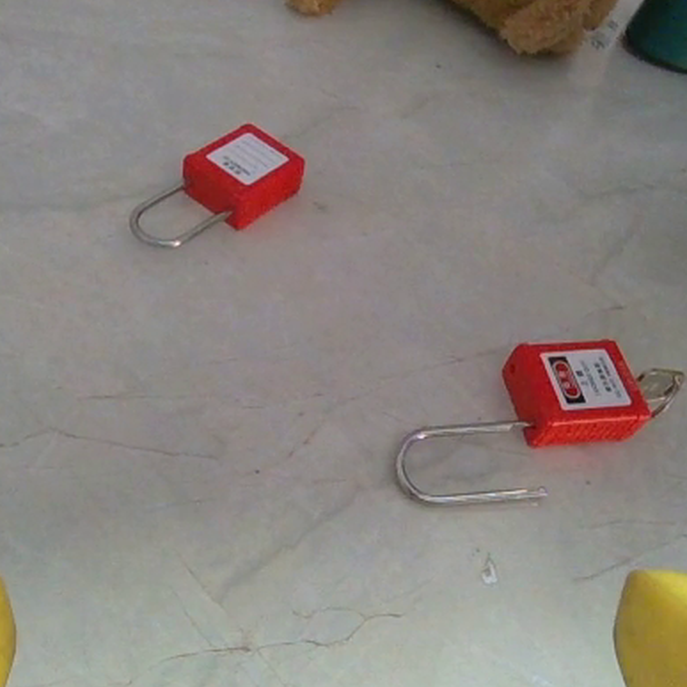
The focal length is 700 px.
[request] left or right: which way must the padlock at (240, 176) be moved to line up with the gripper?
[reply] right
[request] Tell me which way the thin metal shackle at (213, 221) should move sideways to be centred in the frame.
[reply] right
